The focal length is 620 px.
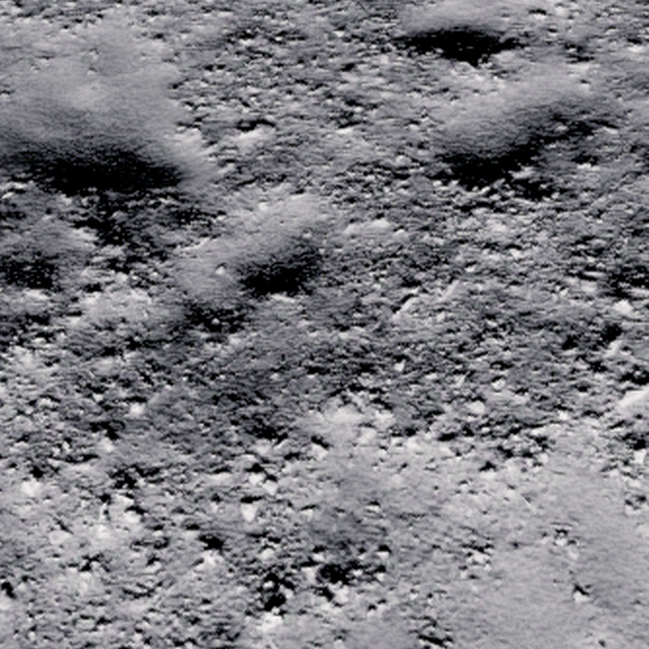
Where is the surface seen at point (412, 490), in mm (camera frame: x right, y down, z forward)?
(379, 691, 2645)

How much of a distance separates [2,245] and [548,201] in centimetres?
303

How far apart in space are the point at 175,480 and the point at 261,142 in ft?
6.59

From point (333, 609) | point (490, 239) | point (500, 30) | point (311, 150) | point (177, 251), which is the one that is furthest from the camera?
point (500, 30)

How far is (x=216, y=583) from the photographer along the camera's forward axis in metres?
2.61

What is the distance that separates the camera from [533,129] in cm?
349

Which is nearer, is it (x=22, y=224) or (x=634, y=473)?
(x=634, y=473)

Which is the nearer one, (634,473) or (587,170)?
(634,473)

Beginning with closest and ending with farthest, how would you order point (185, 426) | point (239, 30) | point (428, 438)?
point (428, 438) < point (185, 426) < point (239, 30)

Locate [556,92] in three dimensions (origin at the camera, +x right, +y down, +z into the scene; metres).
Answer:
(1.41, -1.41, 3.61)

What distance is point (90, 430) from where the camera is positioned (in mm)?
2995

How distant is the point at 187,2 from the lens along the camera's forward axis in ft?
14.5

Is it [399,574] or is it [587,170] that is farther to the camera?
[587,170]

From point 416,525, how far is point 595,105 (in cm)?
261

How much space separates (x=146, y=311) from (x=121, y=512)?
100 centimetres

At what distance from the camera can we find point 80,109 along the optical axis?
4.02 meters

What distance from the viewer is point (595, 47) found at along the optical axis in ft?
12.3

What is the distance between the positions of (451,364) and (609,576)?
1.04 meters

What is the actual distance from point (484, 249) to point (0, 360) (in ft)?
8.26

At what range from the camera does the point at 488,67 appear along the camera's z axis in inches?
149

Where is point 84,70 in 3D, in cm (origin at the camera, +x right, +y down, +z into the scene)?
(-161, -172, 419)

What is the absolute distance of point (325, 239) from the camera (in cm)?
333

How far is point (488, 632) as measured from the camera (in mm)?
2384
